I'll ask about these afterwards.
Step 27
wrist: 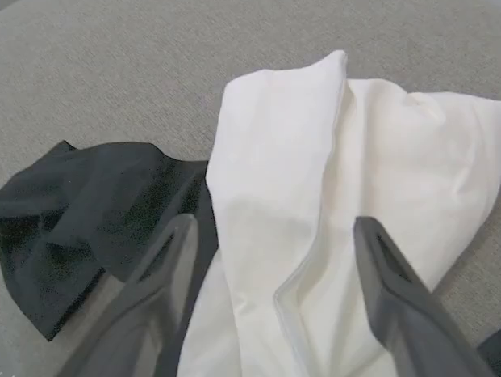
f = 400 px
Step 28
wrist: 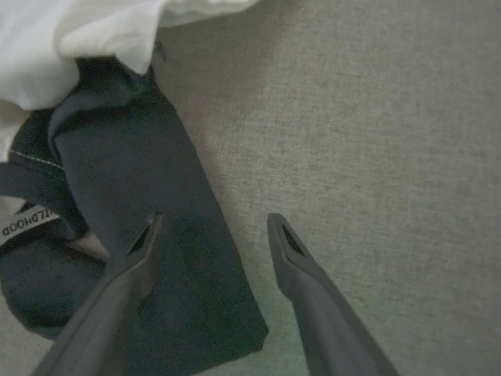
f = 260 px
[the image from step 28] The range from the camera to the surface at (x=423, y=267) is 12.5 cm.
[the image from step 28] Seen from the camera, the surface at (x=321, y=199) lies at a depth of 13.0 cm.
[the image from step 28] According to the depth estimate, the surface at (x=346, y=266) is 12.4 cm from the camera.
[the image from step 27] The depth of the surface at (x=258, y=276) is 20.9 cm.
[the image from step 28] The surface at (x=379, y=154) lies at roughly 13.5 cm from the camera.
